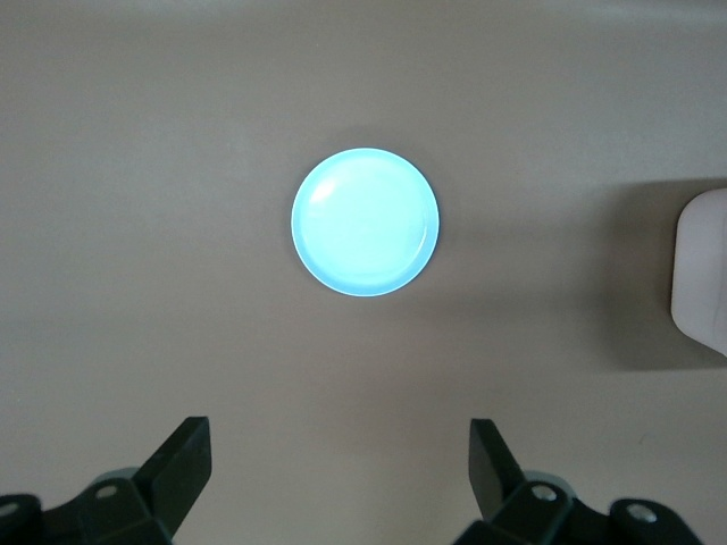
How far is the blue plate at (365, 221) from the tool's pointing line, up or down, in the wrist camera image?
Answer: Up by 98 millimeters
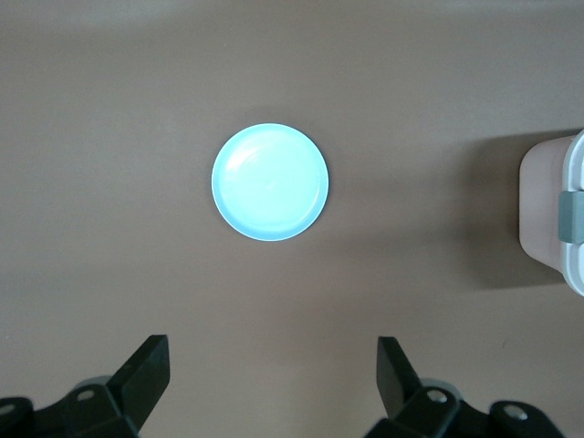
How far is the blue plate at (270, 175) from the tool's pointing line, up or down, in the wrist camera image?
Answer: Up by 102 millimeters
